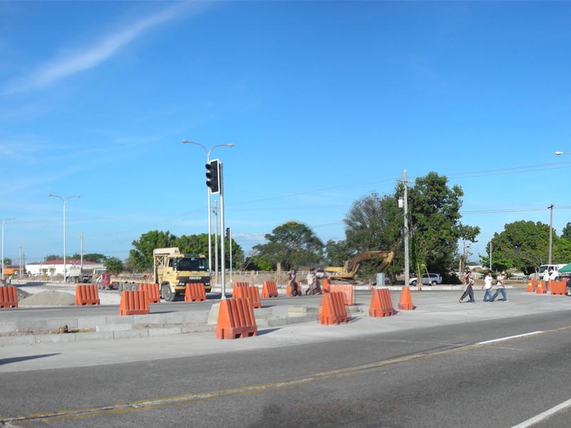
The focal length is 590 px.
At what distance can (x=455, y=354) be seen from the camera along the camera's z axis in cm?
1217

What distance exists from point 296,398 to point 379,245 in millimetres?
51514

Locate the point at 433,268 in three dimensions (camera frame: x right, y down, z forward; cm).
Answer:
(1528, 561, 6008)

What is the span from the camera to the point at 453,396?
8228 mm

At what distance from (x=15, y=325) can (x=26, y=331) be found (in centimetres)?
40

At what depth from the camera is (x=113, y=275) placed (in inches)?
1948

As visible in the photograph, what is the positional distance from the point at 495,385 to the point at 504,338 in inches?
247

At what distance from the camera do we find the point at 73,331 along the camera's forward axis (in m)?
18.2

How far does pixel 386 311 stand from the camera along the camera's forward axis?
2167 centimetres

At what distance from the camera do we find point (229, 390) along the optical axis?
870 cm

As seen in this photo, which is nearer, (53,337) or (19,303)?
(53,337)

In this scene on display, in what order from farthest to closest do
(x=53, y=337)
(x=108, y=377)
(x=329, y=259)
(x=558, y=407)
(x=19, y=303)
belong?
1. (x=329, y=259)
2. (x=19, y=303)
3. (x=53, y=337)
4. (x=108, y=377)
5. (x=558, y=407)

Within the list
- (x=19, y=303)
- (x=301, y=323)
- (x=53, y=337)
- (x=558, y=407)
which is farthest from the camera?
(x=19, y=303)

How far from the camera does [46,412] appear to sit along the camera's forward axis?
24.3ft

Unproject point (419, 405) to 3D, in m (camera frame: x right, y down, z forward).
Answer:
(1.77, 2.54, 7.70)

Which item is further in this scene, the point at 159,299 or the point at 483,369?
the point at 159,299

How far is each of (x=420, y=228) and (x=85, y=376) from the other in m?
47.7

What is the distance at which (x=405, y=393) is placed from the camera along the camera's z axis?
845cm

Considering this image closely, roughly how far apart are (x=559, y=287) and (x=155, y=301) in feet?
85.8

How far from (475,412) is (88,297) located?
89.1 ft

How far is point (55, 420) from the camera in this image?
701 centimetres

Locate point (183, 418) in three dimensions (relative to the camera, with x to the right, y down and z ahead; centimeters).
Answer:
(-123, 248, 712)

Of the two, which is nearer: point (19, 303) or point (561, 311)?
point (561, 311)
